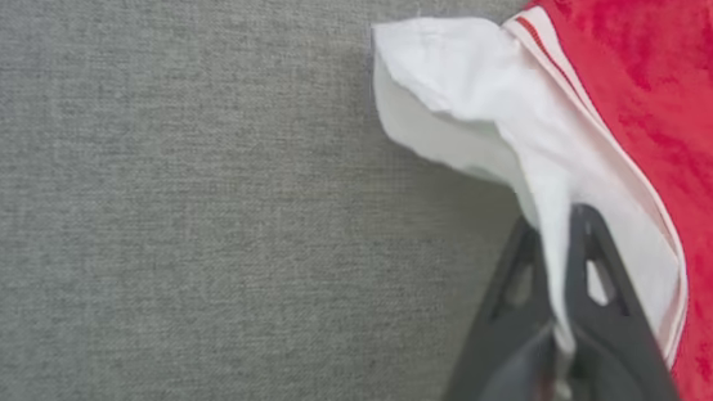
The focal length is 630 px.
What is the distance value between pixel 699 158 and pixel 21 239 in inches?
7.98

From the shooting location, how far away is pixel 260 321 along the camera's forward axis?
185 millimetres

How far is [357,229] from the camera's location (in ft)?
0.632

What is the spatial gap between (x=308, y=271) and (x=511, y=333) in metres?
0.118

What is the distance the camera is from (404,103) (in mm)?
160

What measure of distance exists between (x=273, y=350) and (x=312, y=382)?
0.55 inches

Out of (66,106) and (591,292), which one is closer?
(591,292)

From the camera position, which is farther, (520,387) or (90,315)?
(90,315)

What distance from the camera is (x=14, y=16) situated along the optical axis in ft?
0.629

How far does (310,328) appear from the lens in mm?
187

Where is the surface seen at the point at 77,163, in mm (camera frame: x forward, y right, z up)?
(186, -70, 10)

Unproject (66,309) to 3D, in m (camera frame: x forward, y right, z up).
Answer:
(0.180, -0.070, -0.027)

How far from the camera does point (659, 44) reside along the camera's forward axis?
0.687ft

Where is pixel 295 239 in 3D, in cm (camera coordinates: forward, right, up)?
(19.0, -1.6, -1.1)

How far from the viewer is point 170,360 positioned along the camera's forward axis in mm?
181

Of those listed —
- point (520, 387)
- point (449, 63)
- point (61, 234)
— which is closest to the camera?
point (520, 387)

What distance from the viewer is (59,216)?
0.183 m

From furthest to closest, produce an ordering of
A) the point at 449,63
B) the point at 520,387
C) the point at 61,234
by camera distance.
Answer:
the point at 61,234, the point at 449,63, the point at 520,387

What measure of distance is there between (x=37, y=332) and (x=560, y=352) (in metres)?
0.145

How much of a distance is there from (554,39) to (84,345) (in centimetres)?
15.9

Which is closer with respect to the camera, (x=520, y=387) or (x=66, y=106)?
(x=520, y=387)

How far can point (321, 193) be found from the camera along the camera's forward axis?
7.59 inches

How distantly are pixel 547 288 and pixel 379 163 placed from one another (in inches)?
4.69
